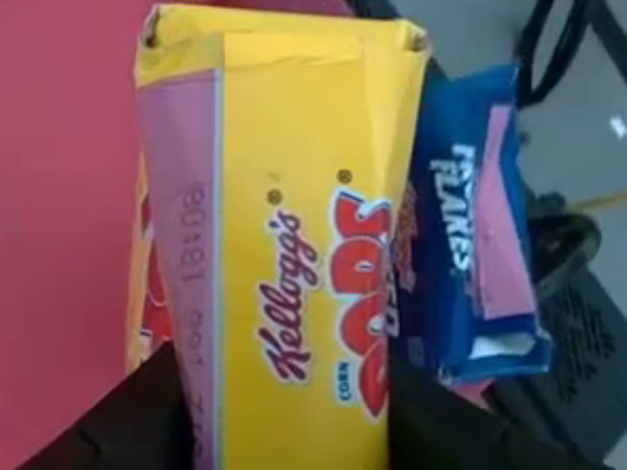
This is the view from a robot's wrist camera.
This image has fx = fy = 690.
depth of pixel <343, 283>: 7.8 centimeters
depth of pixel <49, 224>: 24.8 centimeters
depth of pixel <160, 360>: 9.5 centimeters
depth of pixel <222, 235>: 7.6 centimeters
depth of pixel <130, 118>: 26.5 centimeters
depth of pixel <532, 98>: 138.6 centimeters
